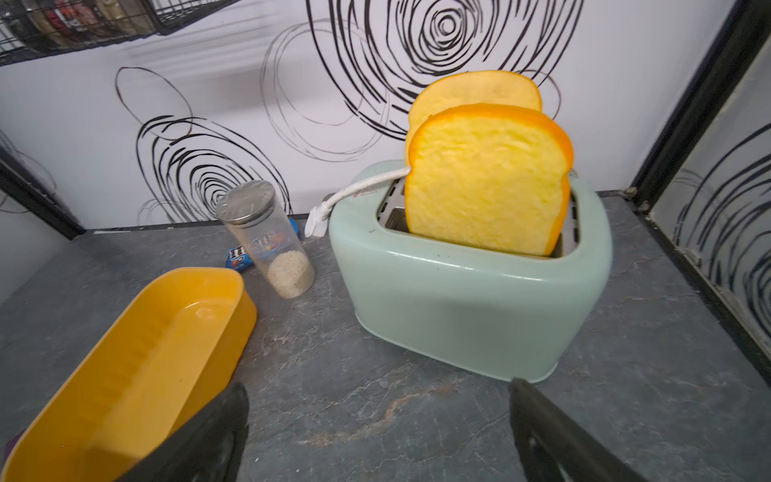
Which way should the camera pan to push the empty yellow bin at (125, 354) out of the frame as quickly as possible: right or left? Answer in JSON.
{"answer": "right"}
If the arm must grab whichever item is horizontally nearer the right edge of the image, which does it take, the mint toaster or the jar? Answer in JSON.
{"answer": "the mint toaster"}
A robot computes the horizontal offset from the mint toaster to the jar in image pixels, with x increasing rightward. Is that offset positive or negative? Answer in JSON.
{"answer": "negative"}
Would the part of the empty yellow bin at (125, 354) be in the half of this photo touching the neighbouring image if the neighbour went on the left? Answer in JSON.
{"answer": "yes"}
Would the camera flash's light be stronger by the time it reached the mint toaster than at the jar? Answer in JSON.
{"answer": "yes"}
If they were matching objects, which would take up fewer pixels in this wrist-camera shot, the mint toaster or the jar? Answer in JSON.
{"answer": "the jar"}
